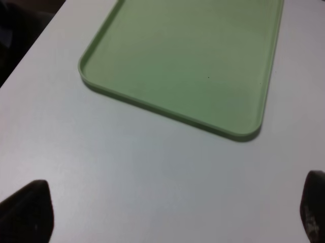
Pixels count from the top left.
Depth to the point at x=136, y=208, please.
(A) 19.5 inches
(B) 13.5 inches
B
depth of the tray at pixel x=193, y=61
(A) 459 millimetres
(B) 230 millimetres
A
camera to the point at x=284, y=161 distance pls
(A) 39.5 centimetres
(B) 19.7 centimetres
A
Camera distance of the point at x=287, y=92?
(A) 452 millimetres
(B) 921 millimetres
A
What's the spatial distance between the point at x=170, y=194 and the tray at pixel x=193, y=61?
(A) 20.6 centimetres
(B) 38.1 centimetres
A
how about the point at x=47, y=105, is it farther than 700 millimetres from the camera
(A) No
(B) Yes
A
